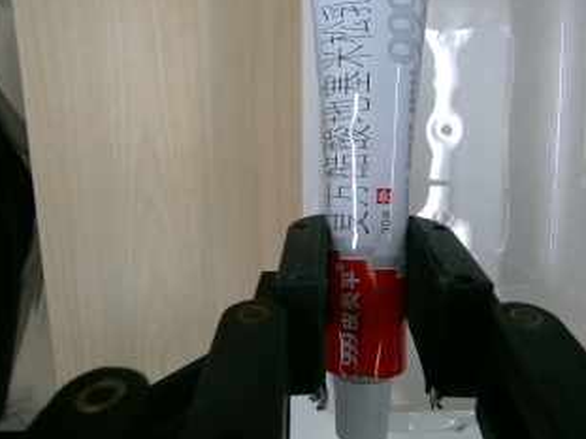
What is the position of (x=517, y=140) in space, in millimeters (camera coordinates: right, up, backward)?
(146, 52, -256)

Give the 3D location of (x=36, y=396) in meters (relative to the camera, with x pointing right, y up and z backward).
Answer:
(-0.214, -0.149, -0.360)

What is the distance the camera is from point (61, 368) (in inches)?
10.77

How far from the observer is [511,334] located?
2.42 inches

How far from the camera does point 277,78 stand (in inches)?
10.04

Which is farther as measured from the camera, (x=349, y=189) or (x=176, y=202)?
(x=176, y=202)

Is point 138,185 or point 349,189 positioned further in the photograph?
point 138,185

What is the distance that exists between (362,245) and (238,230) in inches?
7.02

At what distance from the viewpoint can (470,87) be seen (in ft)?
0.83

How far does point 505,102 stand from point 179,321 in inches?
9.97

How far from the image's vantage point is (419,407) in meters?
0.28

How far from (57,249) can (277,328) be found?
9.68 inches

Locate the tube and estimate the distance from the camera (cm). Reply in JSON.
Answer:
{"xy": [364, 228], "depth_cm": 9.3}

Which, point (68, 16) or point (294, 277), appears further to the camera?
point (68, 16)

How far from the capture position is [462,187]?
25.9 cm

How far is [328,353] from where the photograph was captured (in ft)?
0.32

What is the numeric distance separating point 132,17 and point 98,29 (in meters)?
0.02

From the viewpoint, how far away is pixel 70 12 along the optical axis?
0.25m
